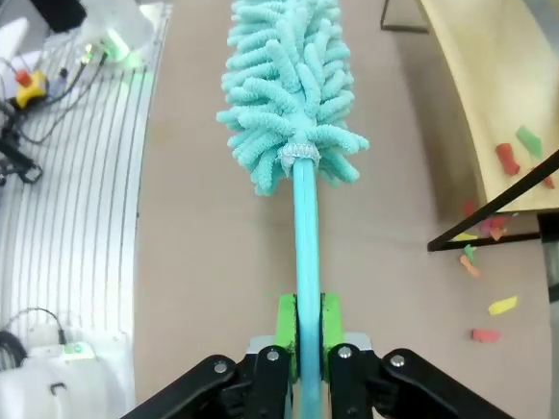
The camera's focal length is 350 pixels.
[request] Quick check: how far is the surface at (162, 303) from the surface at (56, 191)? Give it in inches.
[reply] About 17.2 inches
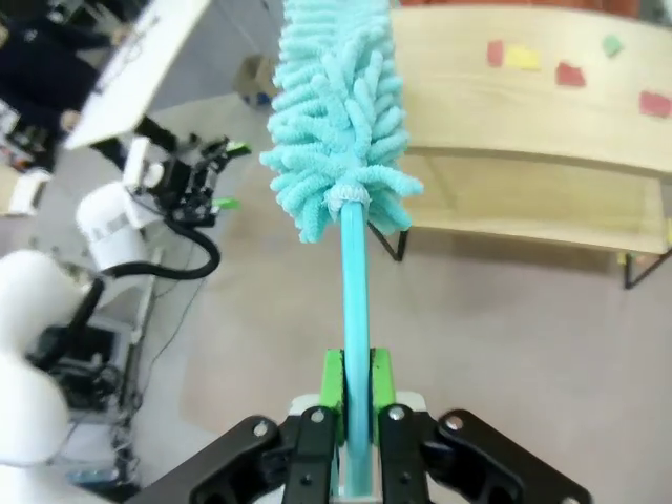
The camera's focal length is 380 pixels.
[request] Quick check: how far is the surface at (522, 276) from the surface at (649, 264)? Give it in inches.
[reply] About 8.5 inches
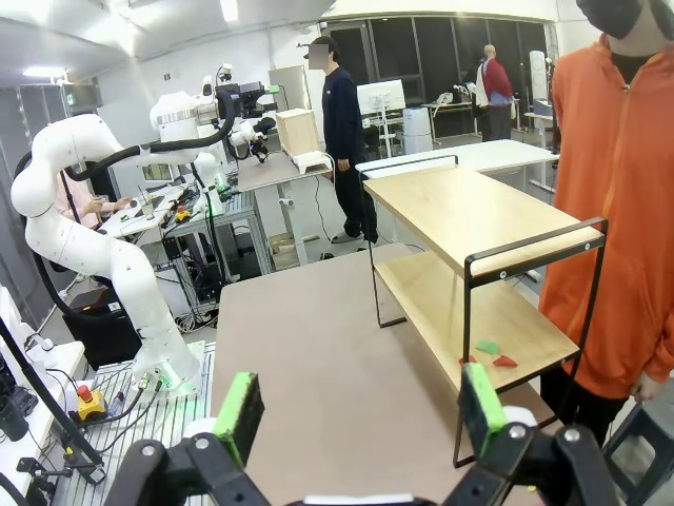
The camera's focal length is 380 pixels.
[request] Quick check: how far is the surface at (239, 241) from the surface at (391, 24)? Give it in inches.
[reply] About 143.5 inches
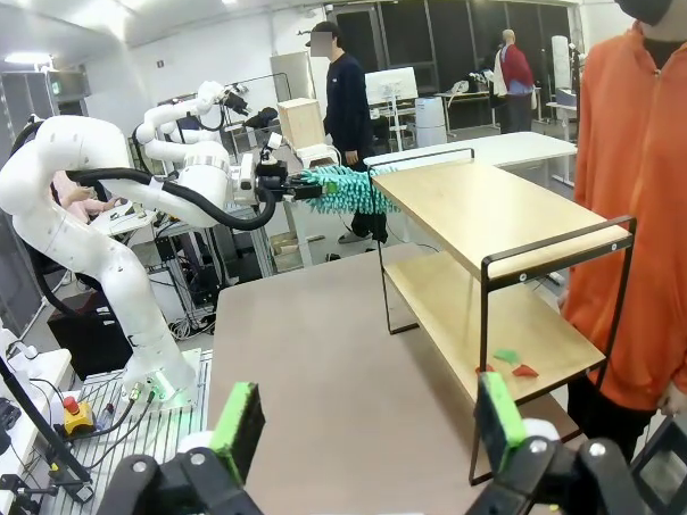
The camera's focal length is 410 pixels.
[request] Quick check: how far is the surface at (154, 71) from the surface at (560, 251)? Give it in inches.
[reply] About 204.8 inches
